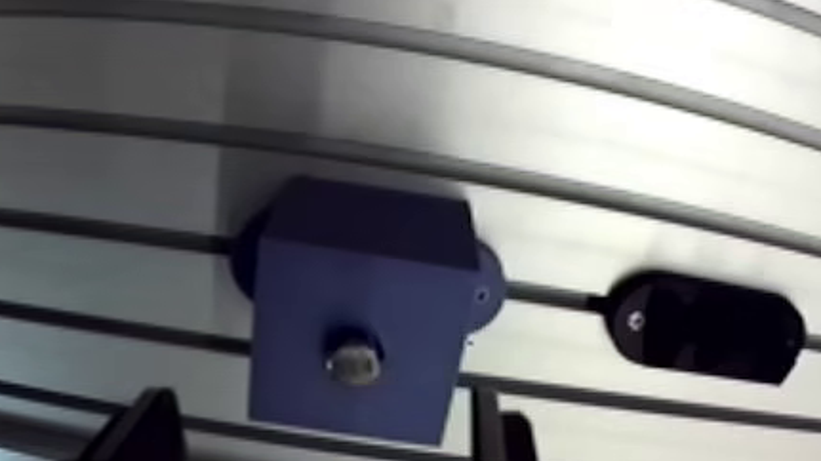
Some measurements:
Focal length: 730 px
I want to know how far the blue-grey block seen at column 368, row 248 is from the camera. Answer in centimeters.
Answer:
approx. 24.1 centimetres
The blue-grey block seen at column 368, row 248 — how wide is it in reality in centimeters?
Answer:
approx. 7.4 centimetres
